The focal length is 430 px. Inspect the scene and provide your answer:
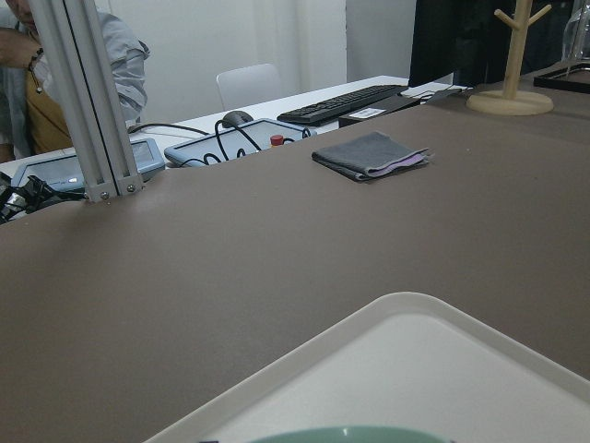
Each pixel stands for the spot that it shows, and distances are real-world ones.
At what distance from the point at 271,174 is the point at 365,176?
0.425ft

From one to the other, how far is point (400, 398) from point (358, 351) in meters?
0.045

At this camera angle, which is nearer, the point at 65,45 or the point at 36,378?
the point at 36,378

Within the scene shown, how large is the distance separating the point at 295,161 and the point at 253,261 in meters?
0.266

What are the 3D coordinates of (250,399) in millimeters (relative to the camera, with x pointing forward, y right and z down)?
(261, -27, 106)

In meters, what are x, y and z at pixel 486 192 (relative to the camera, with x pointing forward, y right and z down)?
(0.495, 0.220, -0.037)

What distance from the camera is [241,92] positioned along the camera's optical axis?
1.859 metres

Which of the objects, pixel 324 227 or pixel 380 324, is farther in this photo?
pixel 324 227

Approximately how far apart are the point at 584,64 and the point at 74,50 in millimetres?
1083

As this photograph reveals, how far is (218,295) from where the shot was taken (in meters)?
0.361

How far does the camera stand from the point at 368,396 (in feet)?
0.855

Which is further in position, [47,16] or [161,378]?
[47,16]

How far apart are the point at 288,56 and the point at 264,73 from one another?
0.781 metres

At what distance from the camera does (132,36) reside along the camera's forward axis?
1.281m

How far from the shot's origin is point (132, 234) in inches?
18.31

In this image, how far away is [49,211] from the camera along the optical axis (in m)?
0.534

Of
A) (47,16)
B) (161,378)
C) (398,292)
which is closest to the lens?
(161,378)

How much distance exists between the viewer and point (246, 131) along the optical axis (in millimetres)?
1050

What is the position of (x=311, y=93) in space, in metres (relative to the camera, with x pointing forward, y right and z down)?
(1.521, 0.055, -0.462)

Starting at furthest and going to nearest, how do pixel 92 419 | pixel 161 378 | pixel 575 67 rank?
1. pixel 575 67
2. pixel 161 378
3. pixel 92 419

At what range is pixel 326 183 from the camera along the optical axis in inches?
21.74

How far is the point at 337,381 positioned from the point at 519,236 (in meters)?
0.247

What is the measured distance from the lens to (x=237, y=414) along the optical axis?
0.834ft
